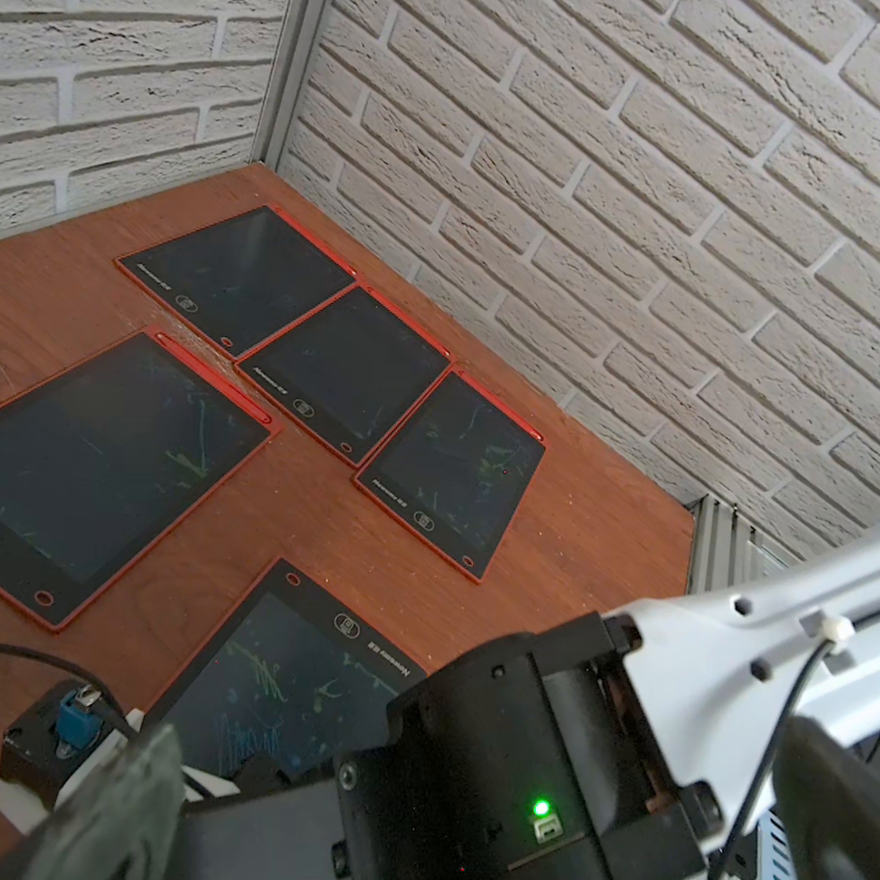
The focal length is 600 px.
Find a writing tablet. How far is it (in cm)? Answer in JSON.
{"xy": [45, 494], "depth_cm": 40.1}
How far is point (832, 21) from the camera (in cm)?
51.9
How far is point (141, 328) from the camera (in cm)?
51.9
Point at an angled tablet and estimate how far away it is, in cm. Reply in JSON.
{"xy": [248, 273], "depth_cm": 62.3}
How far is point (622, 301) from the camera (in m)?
0.695
